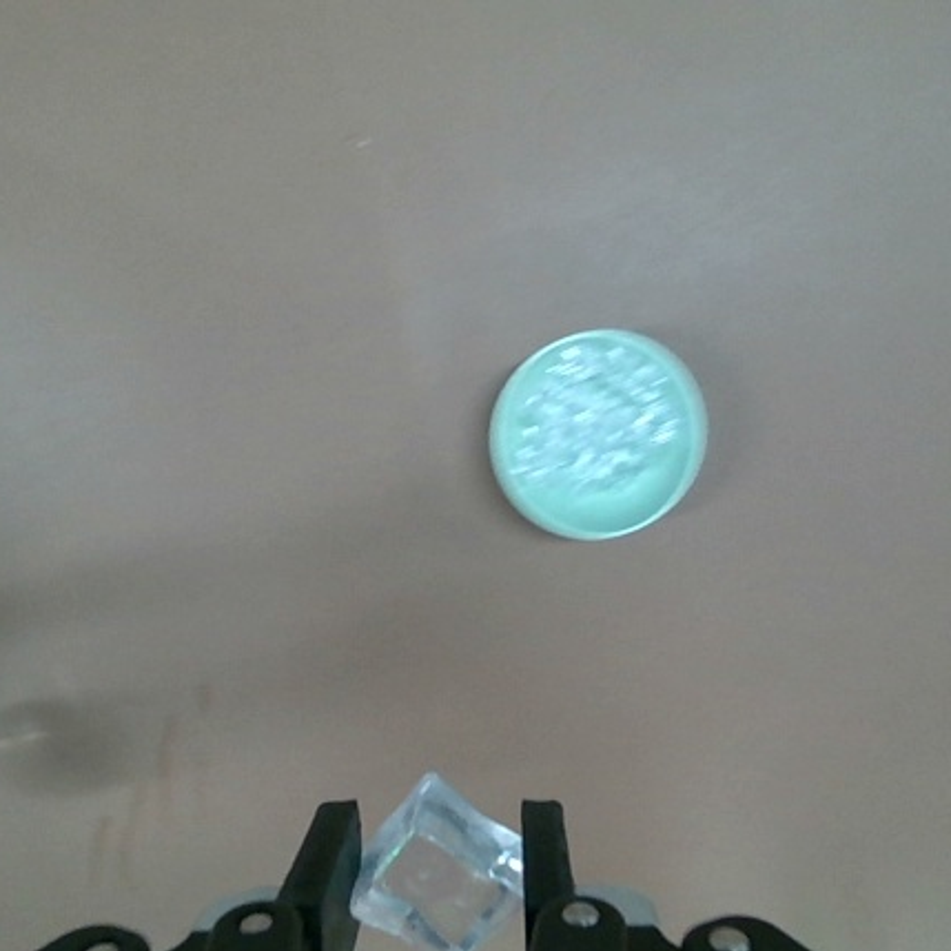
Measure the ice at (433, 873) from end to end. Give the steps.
Actual size ≈ 3.1 cm
Endpoints: (377, 831), (501, 924)
Apparent size = √((501 - 377)² + (924 - 831)²) = 155 px
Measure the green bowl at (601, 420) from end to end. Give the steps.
Actual size ≈ 14.1 cm
Endpoints: (491, 435), (706, 435)
Apparent size = 706 - 491 = 215 px
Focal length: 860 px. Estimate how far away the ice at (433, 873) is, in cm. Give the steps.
Depth = focal length × actual size / apparent size = 860 × 3.1 / 155 = 17.2 cm
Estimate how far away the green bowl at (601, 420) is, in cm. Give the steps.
Depth = focal length × actual size / apparent size = 860 × 14.1 / 215 = 56.4 cm
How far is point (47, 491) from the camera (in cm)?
62.4
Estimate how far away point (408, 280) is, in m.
0.59
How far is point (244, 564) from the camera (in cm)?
63.2
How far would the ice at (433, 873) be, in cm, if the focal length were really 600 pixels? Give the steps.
Depth = focal length × actual size / apparent size = 600 × 3.1 / 155 = 12.0 cm
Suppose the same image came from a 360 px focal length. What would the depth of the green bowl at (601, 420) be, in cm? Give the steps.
Depth = focal length × actual size / apparent size = 360 × 14.1 / 215 = 23.6 cm
